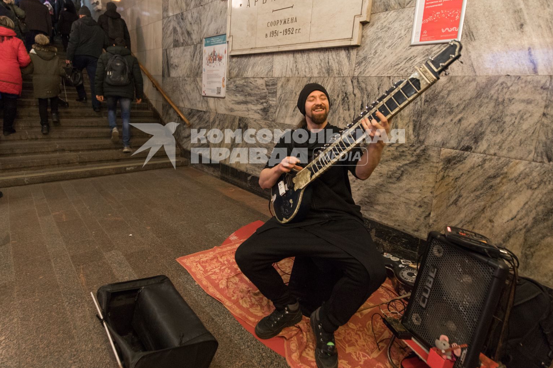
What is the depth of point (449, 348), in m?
1.35
